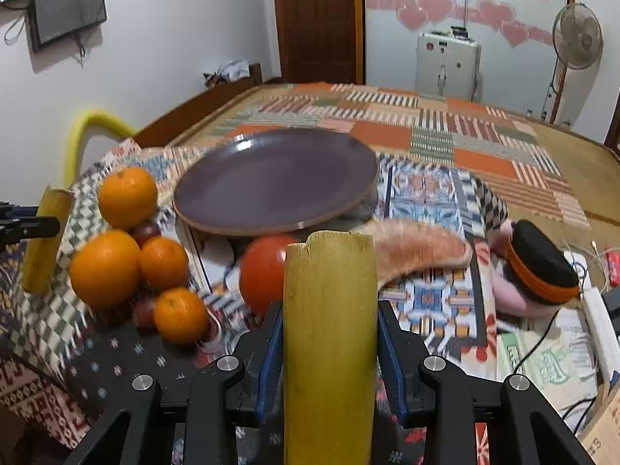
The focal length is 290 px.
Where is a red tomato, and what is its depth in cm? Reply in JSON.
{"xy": [264, 273], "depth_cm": 14.8}
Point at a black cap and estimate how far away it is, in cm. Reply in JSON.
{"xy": [541, 266], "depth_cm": 29.3}
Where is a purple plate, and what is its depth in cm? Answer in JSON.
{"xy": [275, 178], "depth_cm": 27.4}
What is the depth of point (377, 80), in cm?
187.8
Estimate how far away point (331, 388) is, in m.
0.089
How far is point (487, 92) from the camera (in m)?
1.624
